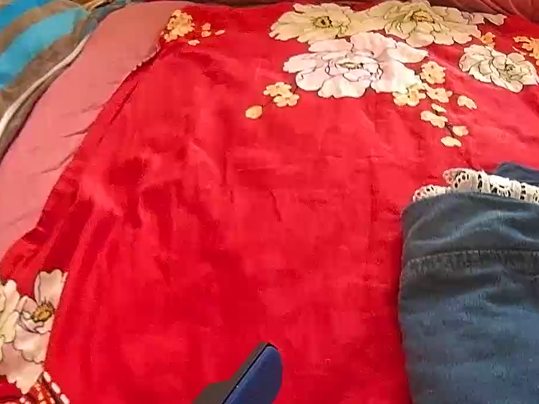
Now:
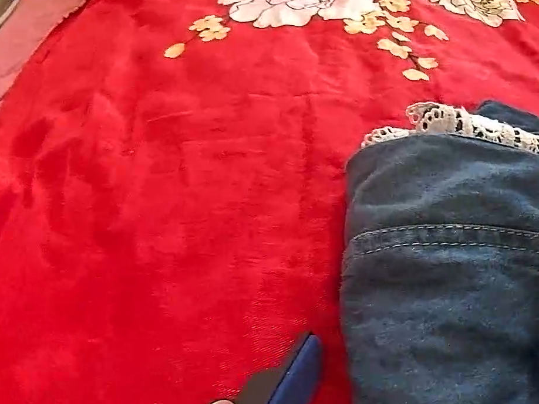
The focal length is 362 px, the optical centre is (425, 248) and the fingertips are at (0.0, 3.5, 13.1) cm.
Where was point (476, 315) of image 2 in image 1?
[491, 306]
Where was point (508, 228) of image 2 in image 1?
[509, 250]
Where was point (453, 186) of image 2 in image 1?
[473, 226]
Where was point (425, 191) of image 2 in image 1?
[455, 230]
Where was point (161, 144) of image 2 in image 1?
[254, 189]
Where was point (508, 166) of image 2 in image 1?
[510, 212]
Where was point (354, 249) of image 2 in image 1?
[409, 269]
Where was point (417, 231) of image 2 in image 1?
[449, 257]
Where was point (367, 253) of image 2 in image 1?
[417, 271]
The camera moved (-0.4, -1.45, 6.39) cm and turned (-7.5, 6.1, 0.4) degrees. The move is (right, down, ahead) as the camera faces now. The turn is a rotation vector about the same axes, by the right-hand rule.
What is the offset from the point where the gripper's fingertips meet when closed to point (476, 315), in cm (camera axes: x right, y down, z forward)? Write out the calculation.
Same point in image 1: (491, 306)
Lens distortion: small
Without the rotation = (491, 306) rotated by (7.5, -6.1, -0.4) degrees = (451, 257)
Disparity in y = 257 − 315 = -58 px
Pixels from centre = 257 − 248 = 9 px
Depth = (focal length × move down − pixels from centre × move ahead) / disparity = (362 × (-1.45) − 9 × 6.39) / (-58) = (-524.9 − 57.51) / (-58) = -582.41 / (-58) = 10.0 cm
Right of the camera = (x − centre x) × depth / focal length = (476 − 425) × 10.0 / 362 = 1.4 cm
Down from the camera = (y − centre y) × depth / focal length = (315 − 248) × 10.0 / 362 = 1.9 cm
Offset = (right, down, depth) − fingertips = (1.4, 1.9, 10.0) − (0.0, 3.5, 13.1) = (1.4, -1.6, -3.1) cm
Between the fingers? no
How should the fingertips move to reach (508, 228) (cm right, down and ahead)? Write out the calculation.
Same point in image 1: (509, 250)
Lens distortion: small
Without the rotation = (509, 250) rotated by (7.5, -6.1, -0.4) degrees = (470, 202)
Disparity in x = 470 − 508 = -38 px
Pixels from centre = 470 − 425 = 45 px
Depth = (focal length × move right − pixels from centre × move ahead) / disparity = (362 × (-0.4) − 45 × 6.39) / (-38) = (-144.8 − 287.55) / (-38) = -432.35 / (-38) = 11.4 cm
Right of the camera = (x − centre x) × depth / focal length = (508 − 425) × 11.4 / 362 = 2.6 cm
Down from the camera = (y − centre y) × depth / focal length = (228 − 248) × 11.4 / 362 = -0.6 cm
Offset = (right, down, depth) − fingertips = (2.6, -0.6, 11.4) − (0.0, 3.5, 13.1) = (2.6, -4.1, -1.7) cm
Between the fingers? no
